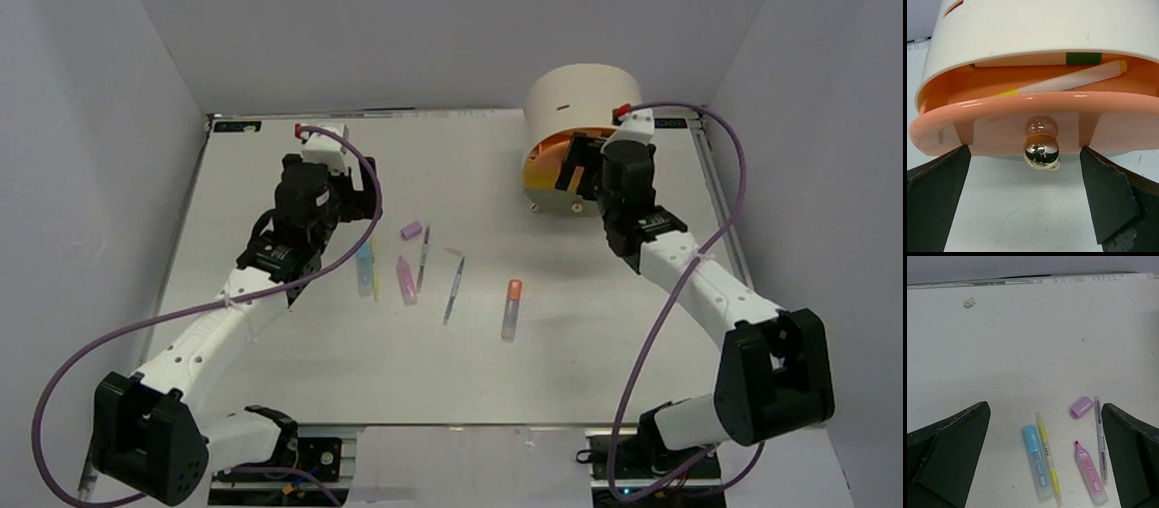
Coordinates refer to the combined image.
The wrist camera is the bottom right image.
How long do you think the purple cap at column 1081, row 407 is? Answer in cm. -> 4.6 centimeters
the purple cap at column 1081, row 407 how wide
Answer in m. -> 0.023 meters
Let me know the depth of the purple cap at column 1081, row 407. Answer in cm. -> 36.9 centimeters
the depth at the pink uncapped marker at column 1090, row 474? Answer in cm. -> 33.2 centimeters
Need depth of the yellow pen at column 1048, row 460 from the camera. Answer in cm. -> 34.3 centimeters
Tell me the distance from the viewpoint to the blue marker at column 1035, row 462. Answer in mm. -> 336 millimeters
